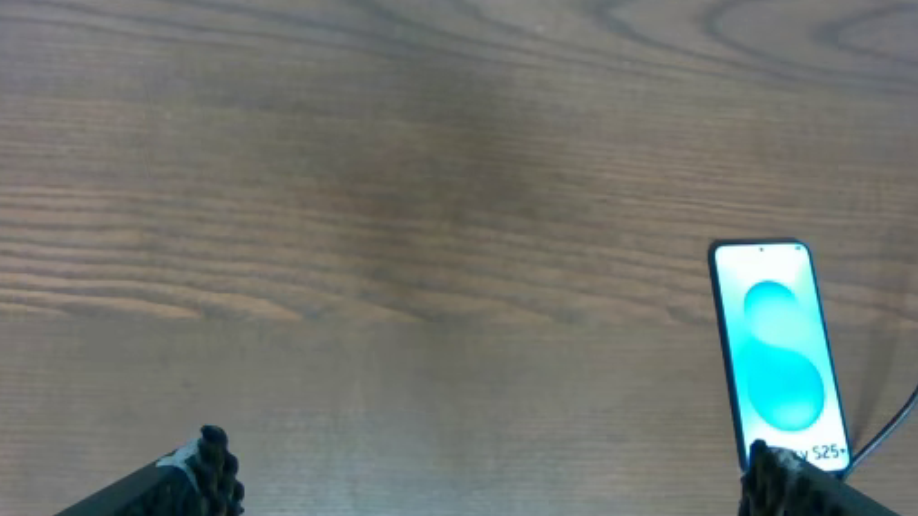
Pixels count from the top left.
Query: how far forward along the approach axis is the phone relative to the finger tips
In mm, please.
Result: Around 278mm to go.
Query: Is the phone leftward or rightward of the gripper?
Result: The answer is right.
